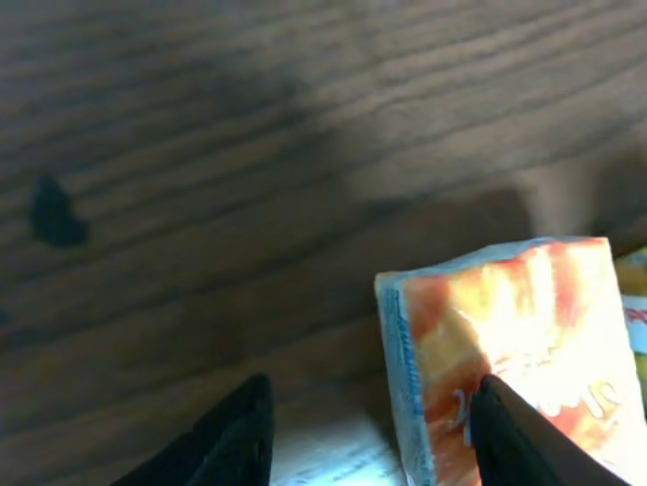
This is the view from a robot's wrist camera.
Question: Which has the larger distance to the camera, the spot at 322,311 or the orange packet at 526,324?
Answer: The spot at 322,311

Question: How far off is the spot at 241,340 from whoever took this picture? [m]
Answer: 0.108 m

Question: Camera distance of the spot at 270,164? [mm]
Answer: 111 mm

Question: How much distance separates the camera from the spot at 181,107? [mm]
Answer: 109 mm

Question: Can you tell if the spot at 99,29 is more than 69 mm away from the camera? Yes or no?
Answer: Yes

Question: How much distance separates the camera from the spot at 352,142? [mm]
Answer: 114 mm

